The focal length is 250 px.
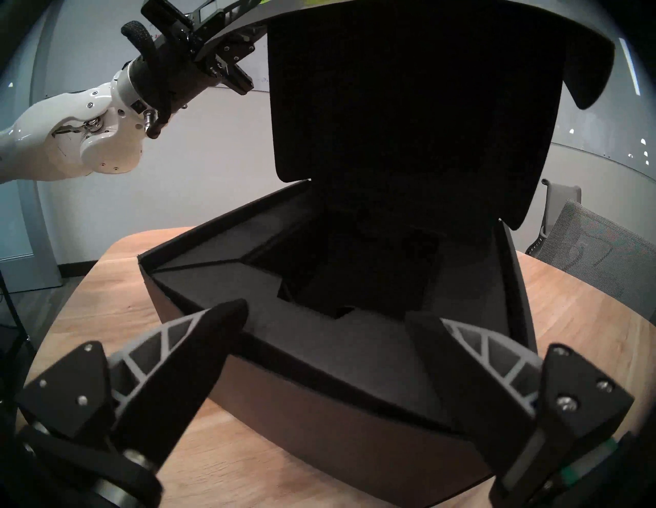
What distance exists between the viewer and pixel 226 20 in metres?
0.177

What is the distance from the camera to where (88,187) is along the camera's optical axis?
130.9cm

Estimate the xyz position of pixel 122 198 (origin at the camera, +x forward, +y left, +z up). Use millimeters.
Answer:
(1441, 1304, 313)

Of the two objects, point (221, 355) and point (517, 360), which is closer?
point (517, 360)

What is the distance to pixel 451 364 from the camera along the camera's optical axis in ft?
0.252

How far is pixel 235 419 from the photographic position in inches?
7.99

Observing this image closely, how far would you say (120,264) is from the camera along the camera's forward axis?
40.8cm

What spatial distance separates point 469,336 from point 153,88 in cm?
30.4

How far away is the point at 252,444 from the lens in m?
0.185

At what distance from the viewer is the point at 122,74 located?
0.200 meters

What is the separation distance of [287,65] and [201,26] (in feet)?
0.328

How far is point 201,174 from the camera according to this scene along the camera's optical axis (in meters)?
1.625

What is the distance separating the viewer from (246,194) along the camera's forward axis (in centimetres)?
182.1

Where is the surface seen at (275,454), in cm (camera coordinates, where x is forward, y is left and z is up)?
(18.0, 4.0, -17.0)

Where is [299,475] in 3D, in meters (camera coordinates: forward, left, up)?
(0.167, 0.019, -0.179)

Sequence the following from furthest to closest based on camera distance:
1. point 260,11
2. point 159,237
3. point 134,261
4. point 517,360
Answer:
point 159,237, point 134,261, point 260,11, point 517,360

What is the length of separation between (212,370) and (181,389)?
0.056ft

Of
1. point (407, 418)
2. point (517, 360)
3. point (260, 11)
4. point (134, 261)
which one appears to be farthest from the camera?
point (134, 261)

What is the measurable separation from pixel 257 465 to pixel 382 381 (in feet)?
0.515

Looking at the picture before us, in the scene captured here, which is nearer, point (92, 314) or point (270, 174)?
point (92, 314)

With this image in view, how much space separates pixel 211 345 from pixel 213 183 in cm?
181.7

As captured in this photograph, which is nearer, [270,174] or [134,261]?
[134,261]
